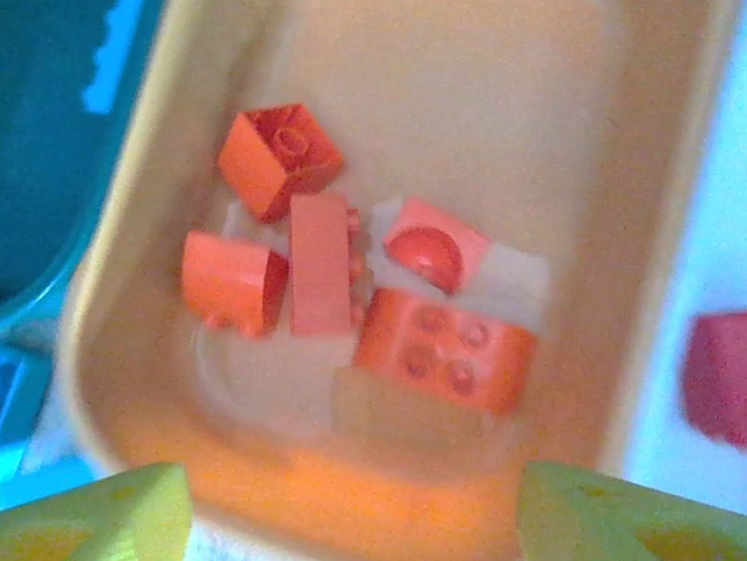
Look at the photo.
Which side edge, right or left, would the dark teal tray @ [9, 104] leave the frame through if it took the longest horizontal path out?
A: right
B: left

A: right

If x were measured rightward from the left edge, which of the red lego @ [741, 368] and the image centre would have the higher x, the centre or the object?
A: the centre
B: the object

B: the object

If the gripper slid straight sideways into the red lego @ [741, 368], which side of the red lego @ [741, 368], as the camera sees it, would take the hit, right or left?
A: right
B: left

B: left

